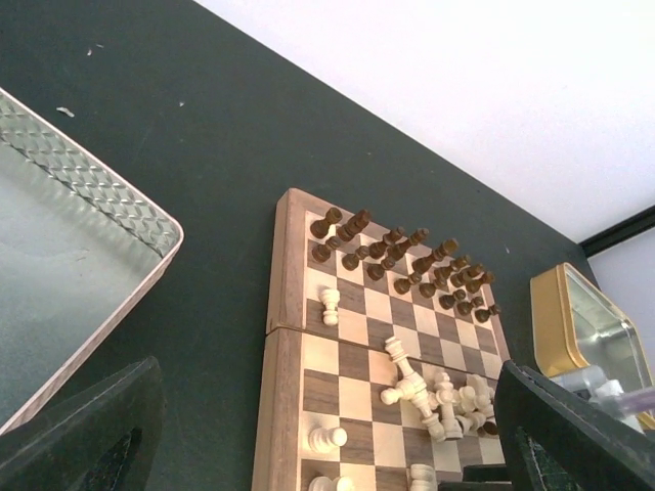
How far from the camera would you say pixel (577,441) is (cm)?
6.4 centimetres or so.
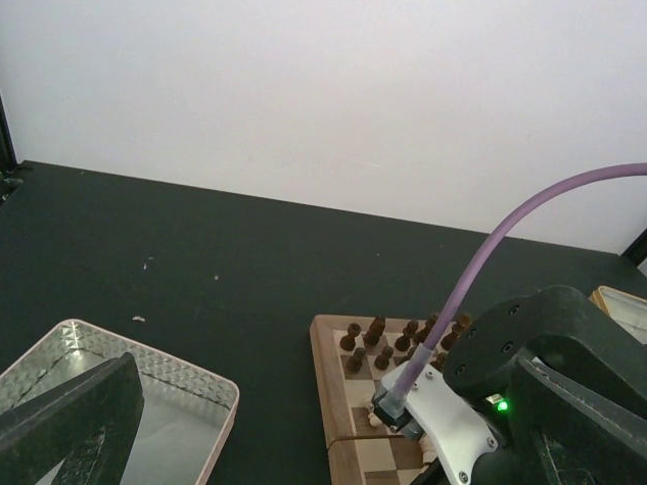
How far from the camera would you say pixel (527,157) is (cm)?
69.6 centimetres or so.
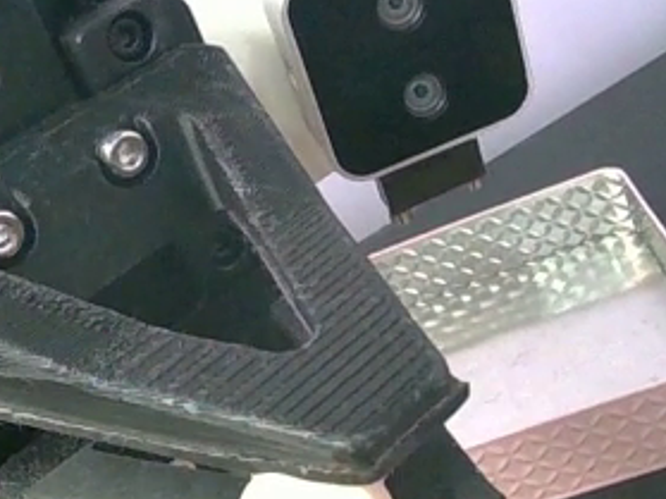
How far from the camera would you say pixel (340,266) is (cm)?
11.3 centimetres or so.
